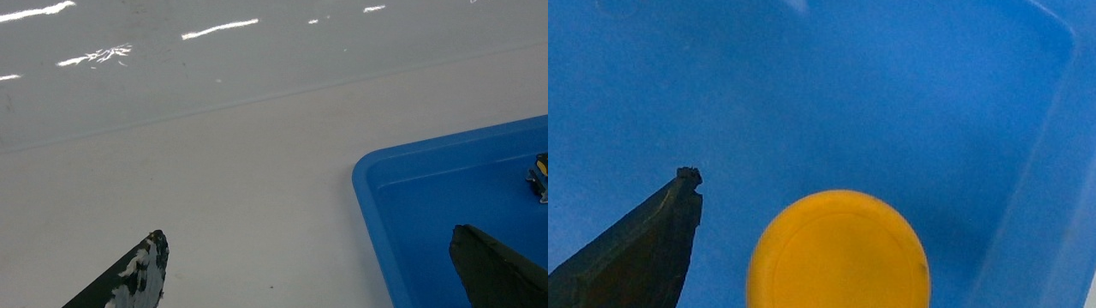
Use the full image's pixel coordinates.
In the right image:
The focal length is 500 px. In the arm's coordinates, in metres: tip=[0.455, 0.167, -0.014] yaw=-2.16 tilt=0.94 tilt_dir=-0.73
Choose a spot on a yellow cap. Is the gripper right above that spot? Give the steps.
Yellow cap: at (839, 276)
Spot straight below the gripper: (893, 200)
Error right in the picture ≈ -0.011 m
Error up in the picture ≈ -0.016 m
Picture right, in the arm's axes = (cos(yaw), sin(yaw)) = (cos(-2.16), sin(-2.16)) = (-0.556, -0.831)
Picture up, in the arm's axes = (-sin(yaw), cos(yaw)) = (0.831, -0.556)
Move = error right * picture right + error up * picture up = -0.011 * (-0.556, -0.831) + (-0.016) * (0.831, -0.556) = (-0.007, 0.018) m
Target = tip + move = (0.455, 0.167) + (-0.007, 0.018) = (0.448, 0.185) m
Length of the move = sqrt((-0.007)^2 + 0.018^2) = 0.019 m
Lined up (within 0.02 m)? 0.019 < 0.02, so yes
